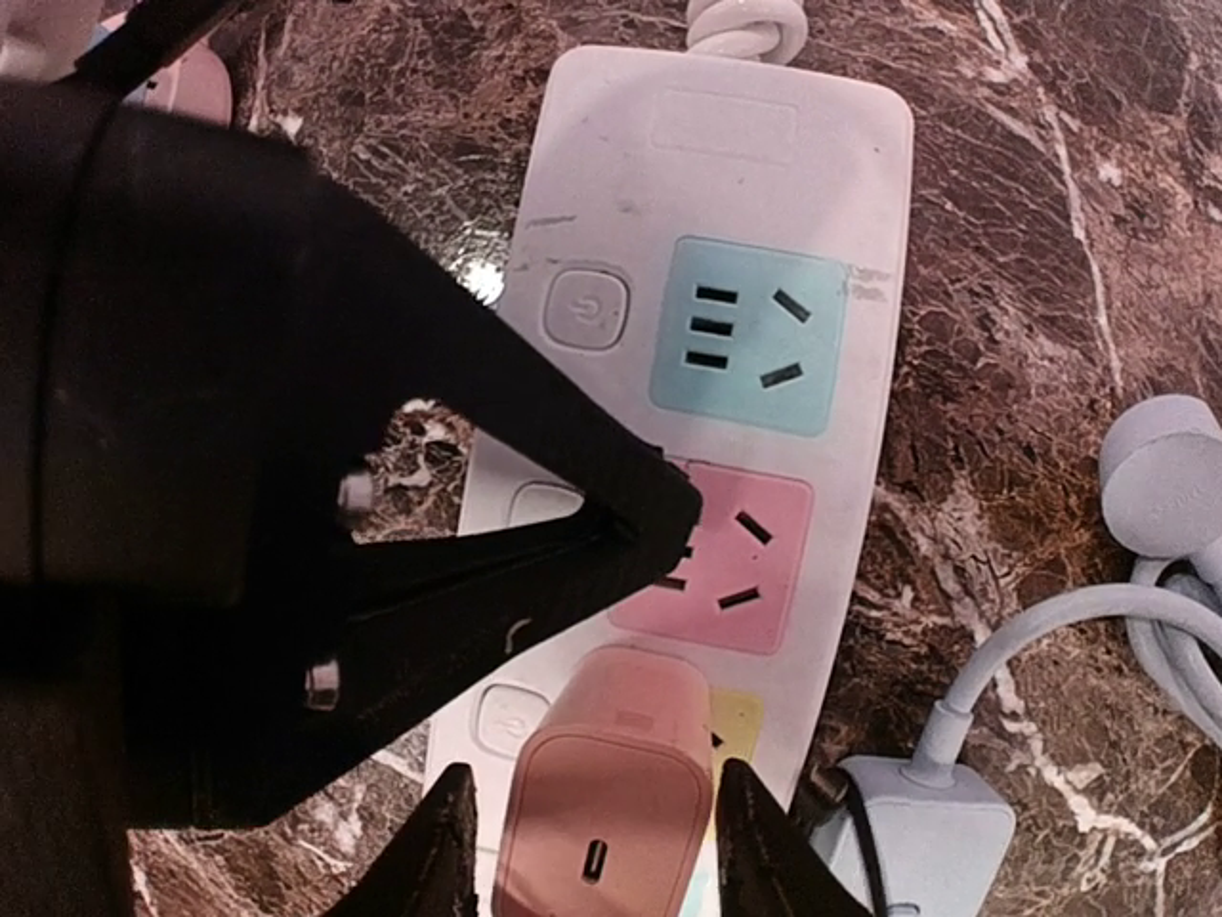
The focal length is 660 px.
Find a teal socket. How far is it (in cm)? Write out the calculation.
Position in the image: (749, 333)
Edges: (658, 321), (839, 351)
Apparent size = √((839 − 658)² + (351 − 321)²) = 183 px
Physical size ≈ 3.4 cm
Distance = focal length × physical size / apparent size = 660 × 3.4 / 183 = 12.3 cm
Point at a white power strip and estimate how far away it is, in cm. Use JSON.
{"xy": [764, 172], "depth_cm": 11.6}
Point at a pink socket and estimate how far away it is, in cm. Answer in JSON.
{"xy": [736, 554], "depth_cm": 11.8}
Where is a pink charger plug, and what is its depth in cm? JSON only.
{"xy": [608, 812], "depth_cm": 7.9}
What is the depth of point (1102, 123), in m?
0.130
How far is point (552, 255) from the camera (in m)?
0.123
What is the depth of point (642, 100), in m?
0.119
